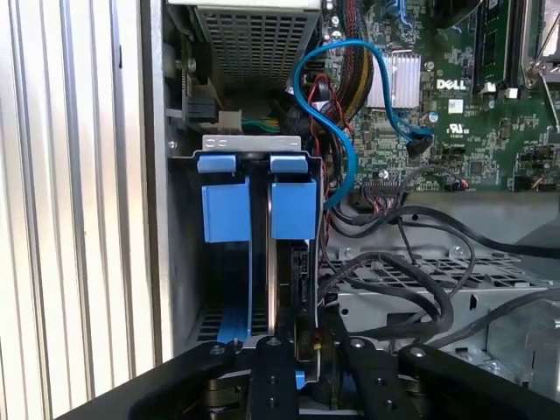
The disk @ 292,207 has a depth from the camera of 0.159 m.
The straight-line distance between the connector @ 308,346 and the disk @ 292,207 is 0.060 m.
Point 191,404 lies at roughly 0.101 m from the camera.
